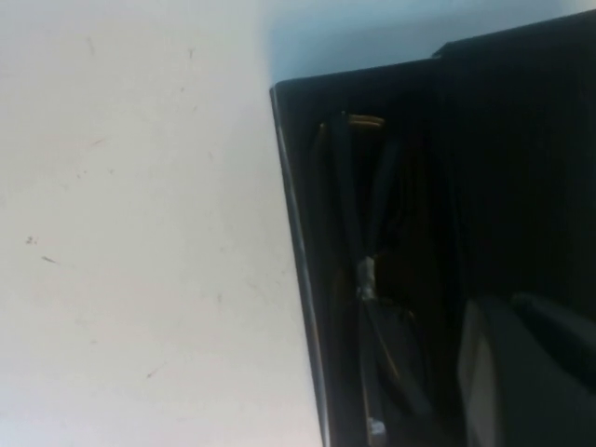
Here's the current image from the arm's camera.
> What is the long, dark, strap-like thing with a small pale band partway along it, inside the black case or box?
Possibly a bundled cable or strap
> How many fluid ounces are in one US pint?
16 fluid ounces
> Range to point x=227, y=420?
25.1cm
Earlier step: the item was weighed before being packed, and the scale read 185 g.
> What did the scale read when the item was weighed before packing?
185 g
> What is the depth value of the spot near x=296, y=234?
23.3cm
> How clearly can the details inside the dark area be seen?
Not very clearly, because the dark area is deeply shadowed and the picture is a bit soft.
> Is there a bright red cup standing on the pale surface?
No, there isn't.
